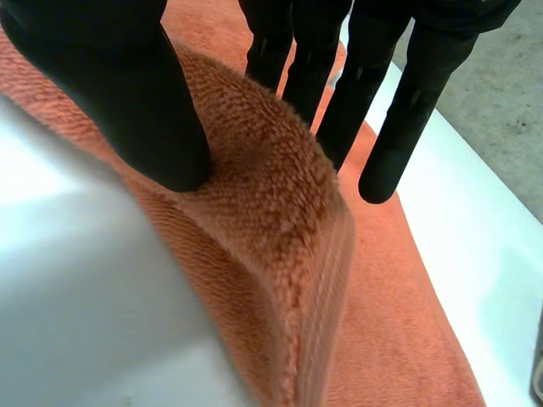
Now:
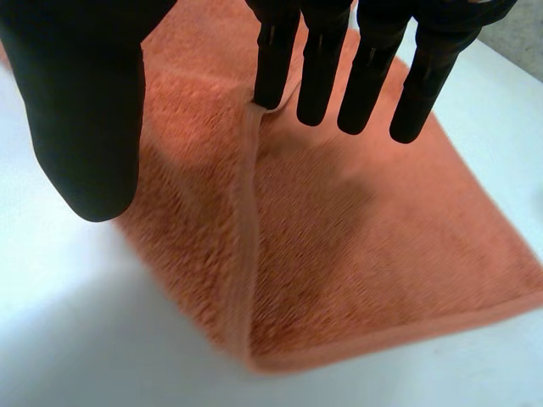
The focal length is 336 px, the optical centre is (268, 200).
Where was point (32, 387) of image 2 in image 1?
out of view
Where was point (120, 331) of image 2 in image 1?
out of view
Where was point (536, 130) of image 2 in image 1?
[490, 227]
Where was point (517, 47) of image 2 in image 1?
[483, 141]
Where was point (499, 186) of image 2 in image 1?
[449, 287]
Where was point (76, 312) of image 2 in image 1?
out of view
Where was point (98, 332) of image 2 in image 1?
out of view
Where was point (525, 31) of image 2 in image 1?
[492, 128]
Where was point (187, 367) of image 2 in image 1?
out of view
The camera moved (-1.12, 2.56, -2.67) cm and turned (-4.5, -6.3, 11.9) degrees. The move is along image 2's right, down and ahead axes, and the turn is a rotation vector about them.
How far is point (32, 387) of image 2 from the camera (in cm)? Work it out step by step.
Match in image 1: out of view, so can't triangulate
Depth ≈ 10.8 cm
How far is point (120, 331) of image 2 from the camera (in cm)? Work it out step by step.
Match in image 1: out of view, so can't triangulate
Depth ≈ 12.2 cm
